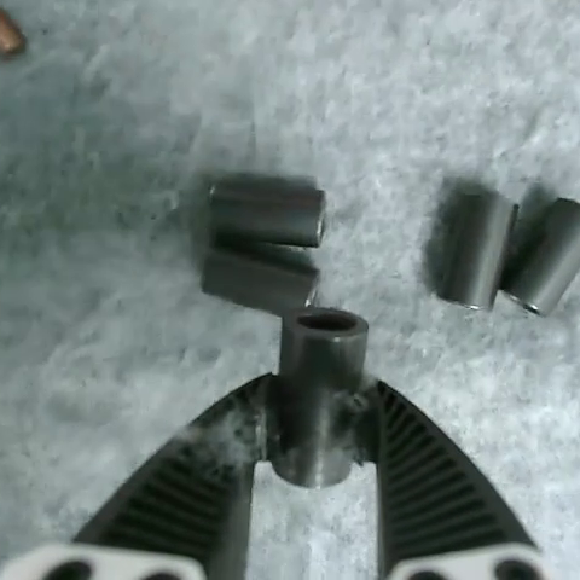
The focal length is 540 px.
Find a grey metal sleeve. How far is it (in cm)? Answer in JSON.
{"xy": [540, 274], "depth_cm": 15.9}
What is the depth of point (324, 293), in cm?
17.4
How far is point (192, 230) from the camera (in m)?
0.172
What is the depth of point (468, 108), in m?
0.168
